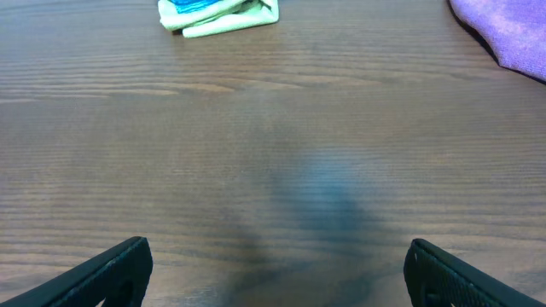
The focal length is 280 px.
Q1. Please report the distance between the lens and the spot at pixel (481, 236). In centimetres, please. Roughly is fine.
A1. 20 centimetres.

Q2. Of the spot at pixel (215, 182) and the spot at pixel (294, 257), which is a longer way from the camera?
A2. The spot at pixel (215, 182).

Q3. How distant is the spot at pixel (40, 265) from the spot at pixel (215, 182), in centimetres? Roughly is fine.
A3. 14 centimetres.

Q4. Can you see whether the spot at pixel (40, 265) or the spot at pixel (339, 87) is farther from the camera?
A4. The spot at pixel (339, 87).

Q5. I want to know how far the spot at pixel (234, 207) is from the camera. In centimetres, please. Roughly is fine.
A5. 22 centimetres.

